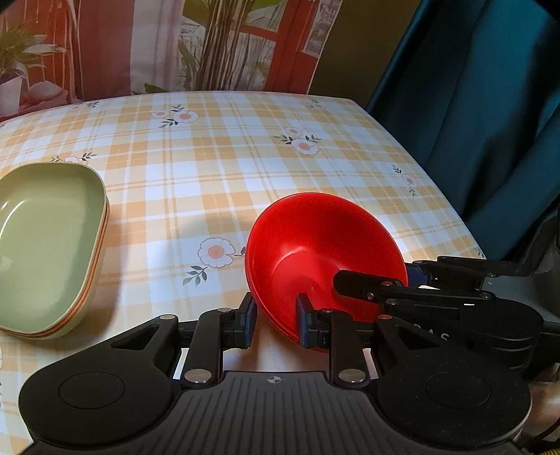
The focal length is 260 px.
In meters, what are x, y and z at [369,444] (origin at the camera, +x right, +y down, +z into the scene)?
(0.018, 0.040, 0.036)

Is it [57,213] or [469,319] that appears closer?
[469,319]

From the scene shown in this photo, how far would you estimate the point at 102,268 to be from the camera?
18.2 cm

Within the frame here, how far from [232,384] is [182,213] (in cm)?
20.3

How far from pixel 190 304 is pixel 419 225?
0.298m

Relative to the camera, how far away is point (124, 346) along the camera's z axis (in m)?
0.070

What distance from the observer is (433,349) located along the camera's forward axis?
6.4 cm

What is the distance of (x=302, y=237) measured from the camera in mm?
209

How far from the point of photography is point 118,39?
31.7 cm

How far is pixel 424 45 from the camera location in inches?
15.34

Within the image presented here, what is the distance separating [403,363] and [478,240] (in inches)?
16.66

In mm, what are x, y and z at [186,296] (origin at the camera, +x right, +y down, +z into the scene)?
(-69, 47, 191)

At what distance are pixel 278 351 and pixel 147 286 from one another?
0.373ft

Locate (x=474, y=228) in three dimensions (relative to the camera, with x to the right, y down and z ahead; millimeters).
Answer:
(343, -12, 353)

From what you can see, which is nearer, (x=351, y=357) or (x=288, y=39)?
(x=351, y=357)

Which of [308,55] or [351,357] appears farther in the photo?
[308,55]

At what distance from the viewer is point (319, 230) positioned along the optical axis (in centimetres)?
20.9

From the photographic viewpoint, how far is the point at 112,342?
6.7cm

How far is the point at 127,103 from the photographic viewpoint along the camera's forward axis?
33.4 cm

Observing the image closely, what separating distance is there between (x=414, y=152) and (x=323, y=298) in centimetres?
42.1

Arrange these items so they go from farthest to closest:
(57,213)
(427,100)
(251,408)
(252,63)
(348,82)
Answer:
(348,82) > (252,63) > (427,100) > (57,213) > (251,408)

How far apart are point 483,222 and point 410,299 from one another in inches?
13.81

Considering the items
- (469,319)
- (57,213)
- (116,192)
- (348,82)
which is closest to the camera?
(469,319)
